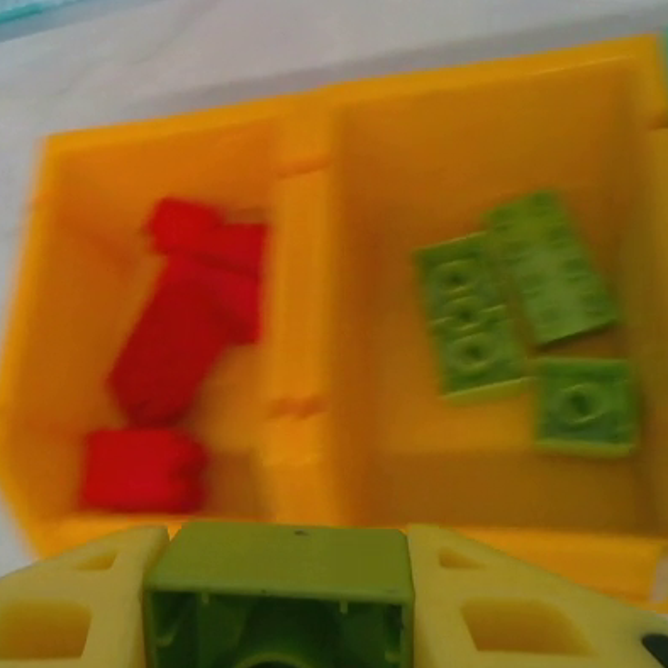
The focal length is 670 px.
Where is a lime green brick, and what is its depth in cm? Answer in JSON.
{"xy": [587, 406], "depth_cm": 23.2}
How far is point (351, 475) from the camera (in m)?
0.23
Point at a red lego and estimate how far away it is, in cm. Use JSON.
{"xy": [138, 468], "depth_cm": 26.9}
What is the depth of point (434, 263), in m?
0.28
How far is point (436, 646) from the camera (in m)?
0.06
